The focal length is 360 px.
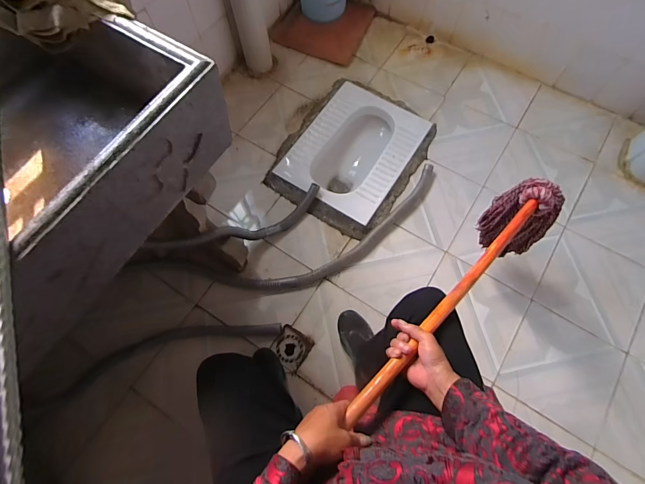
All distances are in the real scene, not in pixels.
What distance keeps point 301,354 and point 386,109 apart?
3.193 ft

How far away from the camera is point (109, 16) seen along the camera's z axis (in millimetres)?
591

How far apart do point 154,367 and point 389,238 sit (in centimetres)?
87.7

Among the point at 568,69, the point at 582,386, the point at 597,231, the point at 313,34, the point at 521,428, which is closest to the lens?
the point at 521,428

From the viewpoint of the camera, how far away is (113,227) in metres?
0.559

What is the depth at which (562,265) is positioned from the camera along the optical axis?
1.203 meters

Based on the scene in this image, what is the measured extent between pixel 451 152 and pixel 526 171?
0.287 meters

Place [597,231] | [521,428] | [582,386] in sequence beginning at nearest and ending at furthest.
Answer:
[521,428]
[582,386]
[597,231]

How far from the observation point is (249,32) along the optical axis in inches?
54.41

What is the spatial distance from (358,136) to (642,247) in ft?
3.509

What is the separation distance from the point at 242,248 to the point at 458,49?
50.83 inches

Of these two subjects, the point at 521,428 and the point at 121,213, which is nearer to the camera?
the point at 521,428

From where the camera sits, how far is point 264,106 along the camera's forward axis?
1444 mm

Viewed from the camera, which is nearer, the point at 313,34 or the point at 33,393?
the point at 33,393

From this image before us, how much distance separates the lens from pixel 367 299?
3.865ft

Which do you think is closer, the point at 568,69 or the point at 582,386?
the point at 582,386

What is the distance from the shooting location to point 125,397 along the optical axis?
109.5 centimetres

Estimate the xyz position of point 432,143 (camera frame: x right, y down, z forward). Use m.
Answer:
(0.427, -0.383, 1.396)

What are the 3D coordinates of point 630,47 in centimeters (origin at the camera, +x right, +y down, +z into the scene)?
(105.2, -66.5, 123.3)

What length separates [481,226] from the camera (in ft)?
3.487

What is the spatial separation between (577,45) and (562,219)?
640 mm

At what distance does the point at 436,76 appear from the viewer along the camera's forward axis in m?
1.516

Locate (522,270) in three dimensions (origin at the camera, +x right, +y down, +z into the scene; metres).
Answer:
(0.672, 0.096, 1.211)
